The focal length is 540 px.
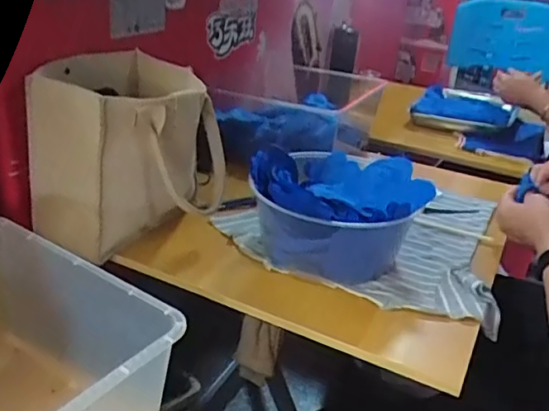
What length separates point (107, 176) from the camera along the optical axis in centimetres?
65.8

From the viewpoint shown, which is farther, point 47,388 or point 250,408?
point 250,408

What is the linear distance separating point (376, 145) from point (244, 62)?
34.4cm

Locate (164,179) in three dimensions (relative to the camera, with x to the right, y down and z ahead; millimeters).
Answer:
(-138, -33, 682)

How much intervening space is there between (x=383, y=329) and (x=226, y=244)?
0.25 metres

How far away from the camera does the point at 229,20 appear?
1070 mm

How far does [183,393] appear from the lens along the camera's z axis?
3.880ft

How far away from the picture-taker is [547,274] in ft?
2.19

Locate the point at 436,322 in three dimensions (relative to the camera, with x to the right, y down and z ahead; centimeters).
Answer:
(18.9, 13.6, 63.1)

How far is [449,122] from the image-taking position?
1.43 meters

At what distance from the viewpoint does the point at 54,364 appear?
590 millimetres

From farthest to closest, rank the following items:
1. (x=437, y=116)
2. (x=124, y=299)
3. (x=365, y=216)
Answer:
(x=437, y=116) > (x=365, y=216) > (x=124, y=299)

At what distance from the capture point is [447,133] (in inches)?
55.22

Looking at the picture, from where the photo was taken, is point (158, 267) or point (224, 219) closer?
point (158, 267)

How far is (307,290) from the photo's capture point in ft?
2.21

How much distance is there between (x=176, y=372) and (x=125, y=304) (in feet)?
2.44

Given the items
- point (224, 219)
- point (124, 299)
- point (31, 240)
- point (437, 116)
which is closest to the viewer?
point (124, 299)

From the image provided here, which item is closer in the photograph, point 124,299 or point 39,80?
point 124,299

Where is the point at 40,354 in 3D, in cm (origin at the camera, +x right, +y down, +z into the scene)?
(-26.0, 16.6, 60.3)

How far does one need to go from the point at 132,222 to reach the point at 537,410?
0.53 metres

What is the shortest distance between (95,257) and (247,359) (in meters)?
0.29

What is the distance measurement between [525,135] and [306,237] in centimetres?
106.1

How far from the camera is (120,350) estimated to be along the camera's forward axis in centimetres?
49.8
